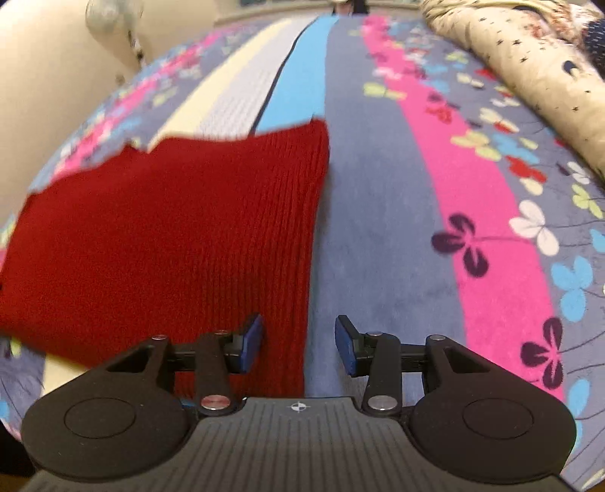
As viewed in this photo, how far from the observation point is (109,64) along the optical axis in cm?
136.5

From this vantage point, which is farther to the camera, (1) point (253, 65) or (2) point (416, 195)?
(1) point (253, 65)

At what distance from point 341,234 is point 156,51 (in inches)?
89.68

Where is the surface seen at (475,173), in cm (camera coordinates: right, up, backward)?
(21.1, 9.7, -28.3)

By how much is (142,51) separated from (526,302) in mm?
2397

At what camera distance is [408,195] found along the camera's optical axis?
0.268 m

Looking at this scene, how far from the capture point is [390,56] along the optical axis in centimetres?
57.5

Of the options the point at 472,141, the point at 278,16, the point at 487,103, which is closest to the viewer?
the point at 472,141

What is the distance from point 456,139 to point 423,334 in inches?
11.26

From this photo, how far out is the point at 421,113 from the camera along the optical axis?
1.226 feet

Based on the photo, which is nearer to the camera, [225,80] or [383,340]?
[383,340]

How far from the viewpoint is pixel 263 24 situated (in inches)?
40.70

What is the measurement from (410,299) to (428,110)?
1.115 feet

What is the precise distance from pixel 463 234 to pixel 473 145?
0.578 ft

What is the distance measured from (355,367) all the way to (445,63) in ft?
2.638

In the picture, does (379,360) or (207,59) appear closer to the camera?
(379,360)

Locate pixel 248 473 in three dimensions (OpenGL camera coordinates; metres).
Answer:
(-0.009, -0.037, -0.037)

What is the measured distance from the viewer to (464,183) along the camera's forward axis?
0.273m

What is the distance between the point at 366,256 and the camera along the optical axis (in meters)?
0.234

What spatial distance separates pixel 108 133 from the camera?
1.678 feet

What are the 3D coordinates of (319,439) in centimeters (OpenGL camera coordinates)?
(0.4, -3.6, -4.6)

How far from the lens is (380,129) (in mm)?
346

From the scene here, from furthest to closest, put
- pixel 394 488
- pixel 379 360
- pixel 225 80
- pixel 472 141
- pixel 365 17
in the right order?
pixel 365 17
pixel 225 80
pixel 472 141
pixel 379 360
pixel 394 488
